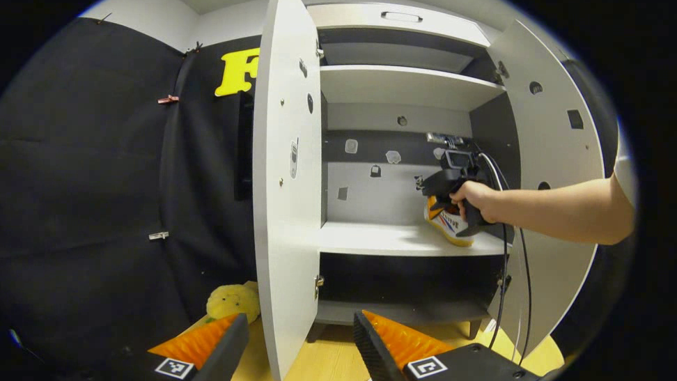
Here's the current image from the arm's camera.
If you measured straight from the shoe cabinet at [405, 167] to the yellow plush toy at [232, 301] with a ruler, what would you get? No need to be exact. approximately 70 centimetres
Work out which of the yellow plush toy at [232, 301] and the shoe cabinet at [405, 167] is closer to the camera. the yellow plush toy
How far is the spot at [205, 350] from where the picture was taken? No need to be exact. approximately 7 centimetres
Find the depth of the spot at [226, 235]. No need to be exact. approximately 82 centimetres
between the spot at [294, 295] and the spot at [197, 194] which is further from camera the spot at [197, 194]
